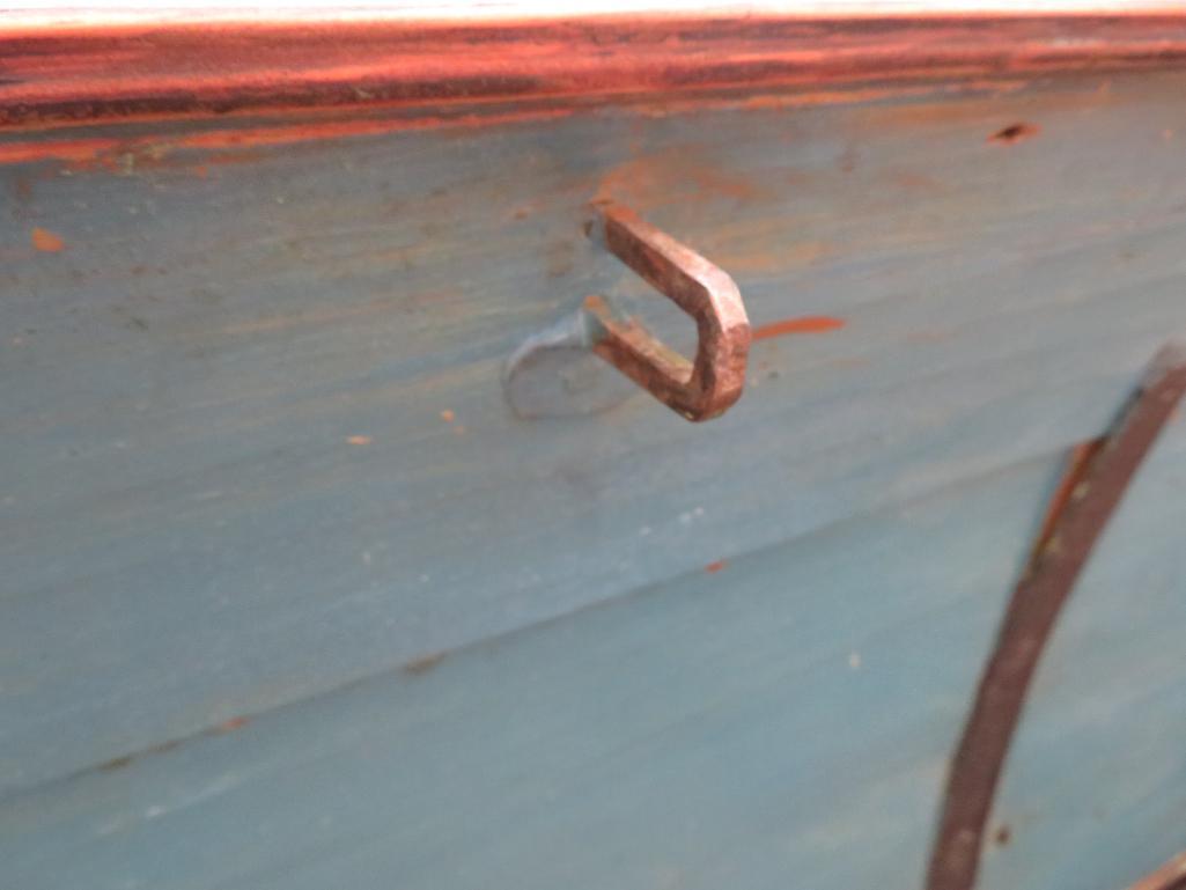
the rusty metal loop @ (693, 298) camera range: 27 cm.
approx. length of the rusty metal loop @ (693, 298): 4 cm.
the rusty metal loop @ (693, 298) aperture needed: 3 cm.
